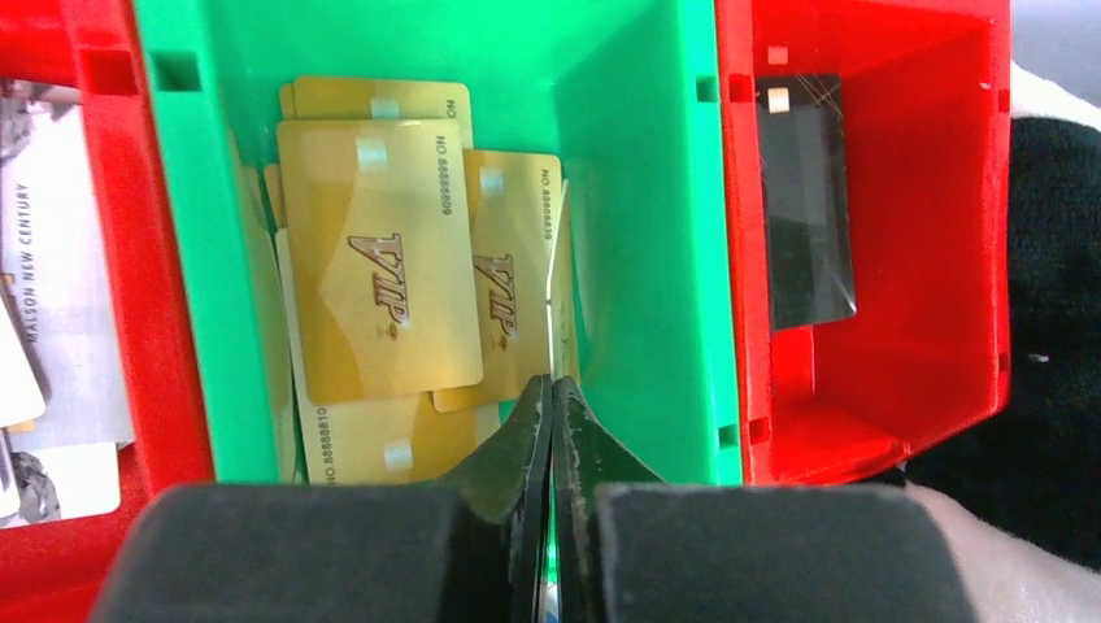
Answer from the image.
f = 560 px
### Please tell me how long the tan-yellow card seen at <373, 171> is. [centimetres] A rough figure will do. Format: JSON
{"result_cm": 8}

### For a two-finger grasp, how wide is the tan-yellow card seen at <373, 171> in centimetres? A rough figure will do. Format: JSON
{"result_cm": 5}

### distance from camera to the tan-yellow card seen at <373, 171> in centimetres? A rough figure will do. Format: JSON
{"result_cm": 17}

